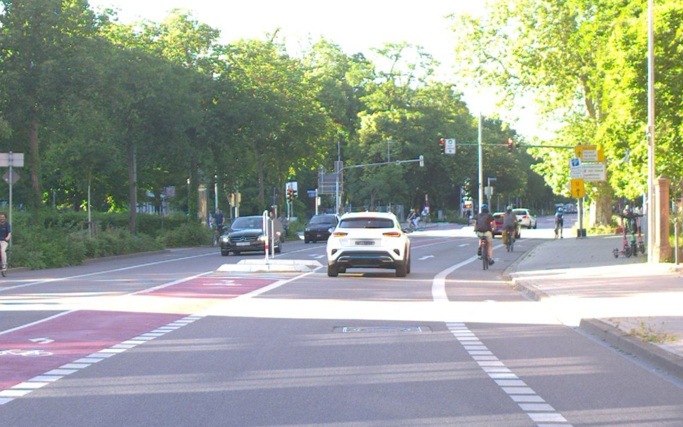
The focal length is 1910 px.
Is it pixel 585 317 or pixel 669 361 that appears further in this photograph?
pixel 585 317

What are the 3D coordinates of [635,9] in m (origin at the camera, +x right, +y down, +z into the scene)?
(8.84, -6.10, 57.74)

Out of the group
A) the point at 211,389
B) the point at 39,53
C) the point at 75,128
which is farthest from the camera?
the point at 39,53

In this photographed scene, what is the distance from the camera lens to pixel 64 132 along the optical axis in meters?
65.3

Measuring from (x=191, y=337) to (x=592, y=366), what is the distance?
5.94 meters

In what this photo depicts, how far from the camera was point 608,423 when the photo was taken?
553 inches

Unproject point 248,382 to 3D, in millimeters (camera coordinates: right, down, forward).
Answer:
(-834, 1506, 17033)

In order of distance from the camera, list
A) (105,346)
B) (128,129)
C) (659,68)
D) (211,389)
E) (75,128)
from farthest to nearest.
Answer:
(128,129) → (75,128) → (659,68) → (105,346) → (211,389)

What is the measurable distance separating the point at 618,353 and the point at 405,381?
4.10 metres

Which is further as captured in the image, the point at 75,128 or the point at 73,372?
the point at 75,128

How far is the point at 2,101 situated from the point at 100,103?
3.94m

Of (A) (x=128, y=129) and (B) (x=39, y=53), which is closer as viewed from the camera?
(B) (x=39, y=53)

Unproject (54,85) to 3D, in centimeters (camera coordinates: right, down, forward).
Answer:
(-924, -408, 6106)

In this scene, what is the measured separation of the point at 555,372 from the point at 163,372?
149 inches

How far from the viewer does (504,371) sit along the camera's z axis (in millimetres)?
18398

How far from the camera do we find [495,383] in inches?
680

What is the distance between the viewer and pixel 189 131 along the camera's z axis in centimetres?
7817

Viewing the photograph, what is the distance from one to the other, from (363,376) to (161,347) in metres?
4.18

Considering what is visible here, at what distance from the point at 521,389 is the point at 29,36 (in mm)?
45644

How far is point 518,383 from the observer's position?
675 inches

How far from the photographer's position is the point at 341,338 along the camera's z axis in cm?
2296

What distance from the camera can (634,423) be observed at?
555 inches

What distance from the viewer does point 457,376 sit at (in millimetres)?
17867
